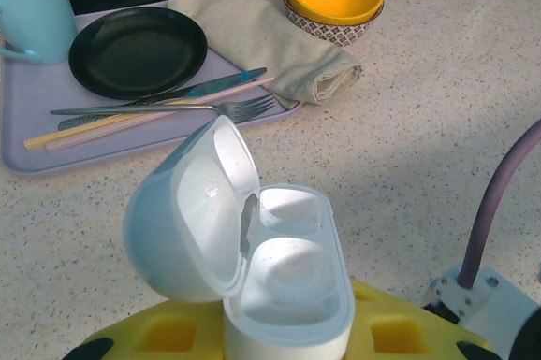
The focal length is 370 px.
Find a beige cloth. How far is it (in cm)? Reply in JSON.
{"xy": [260, 33], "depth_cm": 42.5}
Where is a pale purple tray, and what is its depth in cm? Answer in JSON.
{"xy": [16, 152], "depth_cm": 34.8}
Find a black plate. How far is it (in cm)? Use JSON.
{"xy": [138, 50], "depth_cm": 41.8}
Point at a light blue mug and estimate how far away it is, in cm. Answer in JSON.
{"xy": [20, 0], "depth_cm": 33.7}
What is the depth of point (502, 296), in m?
0.194
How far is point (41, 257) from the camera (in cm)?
30.3
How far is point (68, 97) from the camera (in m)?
0.385
